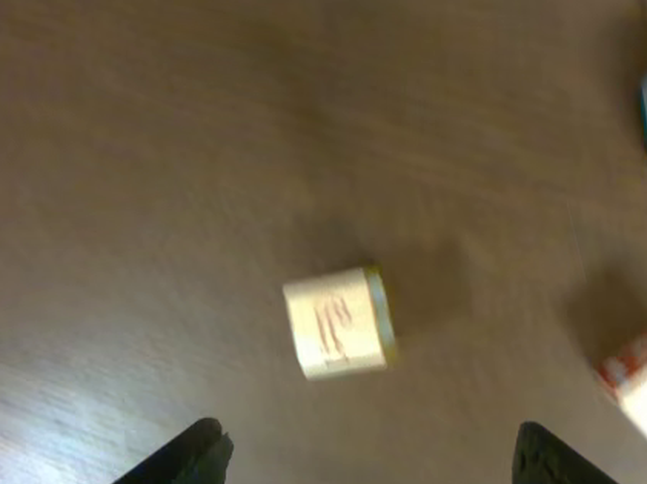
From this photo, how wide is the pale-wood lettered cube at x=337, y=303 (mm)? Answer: 35 mm
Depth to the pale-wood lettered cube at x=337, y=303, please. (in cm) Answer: 17.5 cm
